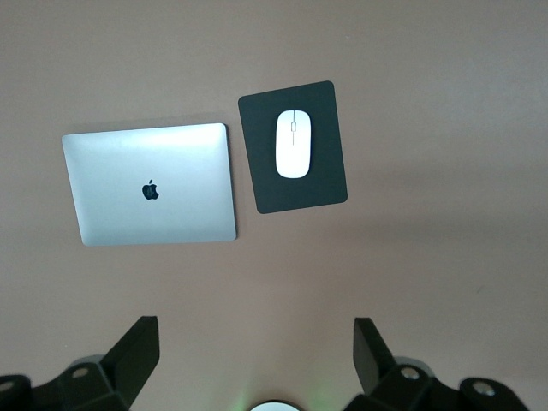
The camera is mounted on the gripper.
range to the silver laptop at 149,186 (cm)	60.1
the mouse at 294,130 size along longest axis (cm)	11.2
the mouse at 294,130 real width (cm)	5.8
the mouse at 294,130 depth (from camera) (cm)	55.3
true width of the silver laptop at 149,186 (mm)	207
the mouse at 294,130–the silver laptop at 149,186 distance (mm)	279
